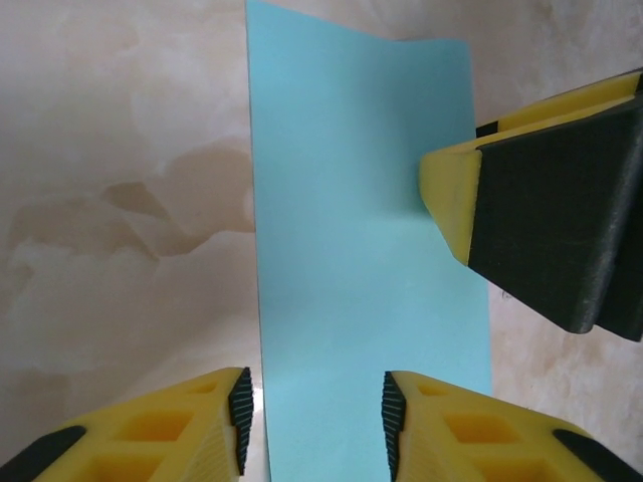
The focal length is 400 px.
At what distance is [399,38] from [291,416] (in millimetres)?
141

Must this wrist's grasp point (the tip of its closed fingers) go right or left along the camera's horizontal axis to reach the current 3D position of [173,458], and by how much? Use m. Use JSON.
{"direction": "left", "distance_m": 0.021}

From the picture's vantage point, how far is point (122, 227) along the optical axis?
9.7 cm

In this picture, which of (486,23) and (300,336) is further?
(486,23)

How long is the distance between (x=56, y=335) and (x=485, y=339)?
174mm

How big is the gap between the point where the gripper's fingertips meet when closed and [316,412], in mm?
45

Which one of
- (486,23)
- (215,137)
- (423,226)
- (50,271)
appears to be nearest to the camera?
(50,271)

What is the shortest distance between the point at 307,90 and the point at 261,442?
0.364 feet

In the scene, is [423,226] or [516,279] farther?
[423,226]

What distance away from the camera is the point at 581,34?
235mm

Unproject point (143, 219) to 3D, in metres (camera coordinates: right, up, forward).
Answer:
(-0.043, 0.006, 0.099)

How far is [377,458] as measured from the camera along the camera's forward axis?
15.0cm

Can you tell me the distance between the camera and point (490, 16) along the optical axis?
18.2 cm

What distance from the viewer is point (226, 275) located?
113mm

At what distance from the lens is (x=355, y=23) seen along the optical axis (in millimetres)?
136

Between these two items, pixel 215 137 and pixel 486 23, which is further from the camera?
pixel 486 23

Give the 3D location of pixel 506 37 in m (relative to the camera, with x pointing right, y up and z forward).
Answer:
(0.093, 0.100, 0.190)

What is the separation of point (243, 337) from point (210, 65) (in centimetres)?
7.7

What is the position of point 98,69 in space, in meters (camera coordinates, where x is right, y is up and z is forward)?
(-0.051, 0.041, 0.093)

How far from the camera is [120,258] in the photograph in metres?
0.097

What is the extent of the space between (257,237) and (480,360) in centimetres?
13.1

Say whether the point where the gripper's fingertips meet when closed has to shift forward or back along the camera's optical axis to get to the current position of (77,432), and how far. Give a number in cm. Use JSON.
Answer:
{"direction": "back", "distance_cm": 3.1}

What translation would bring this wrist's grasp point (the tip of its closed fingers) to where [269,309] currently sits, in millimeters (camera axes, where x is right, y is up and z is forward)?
(-15, 14, 27)

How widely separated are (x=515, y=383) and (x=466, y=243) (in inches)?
5.03

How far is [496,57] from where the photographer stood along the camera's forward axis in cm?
18.6

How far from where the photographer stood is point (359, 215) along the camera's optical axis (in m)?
0.140

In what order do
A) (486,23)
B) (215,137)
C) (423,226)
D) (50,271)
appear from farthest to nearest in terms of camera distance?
(486,23) → (423,226) → (215,137) → (50,271)
